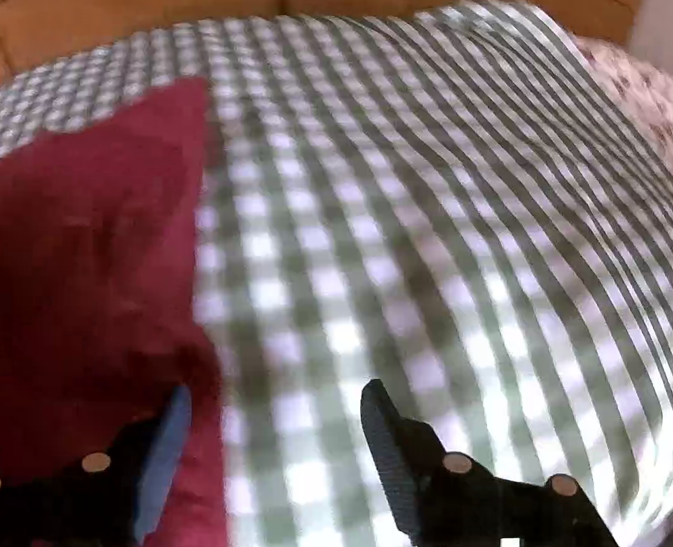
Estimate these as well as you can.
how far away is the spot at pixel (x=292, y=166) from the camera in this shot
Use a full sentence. In camera coordinates, the spot at pixel (x=292, y=166) has a depth of 225 millimeters.
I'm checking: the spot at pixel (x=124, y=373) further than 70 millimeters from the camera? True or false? true
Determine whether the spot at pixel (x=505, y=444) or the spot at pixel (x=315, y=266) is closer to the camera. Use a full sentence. Checking the spot at pixel (x=505, y=444) against the spot at pixel (x=315, y=266), the one with less depth is the spot at pixel (x=505, y=444).
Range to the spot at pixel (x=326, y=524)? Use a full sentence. The camera sees the spot at pixel (x=326, y=524) at a depth of 117 millimeters.
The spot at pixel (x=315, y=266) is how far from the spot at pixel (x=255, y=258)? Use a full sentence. The vector from the spot at pixel (x=255, y=258) to the spot at pixel (x=315, y=266) has a length of 29 millimeters.
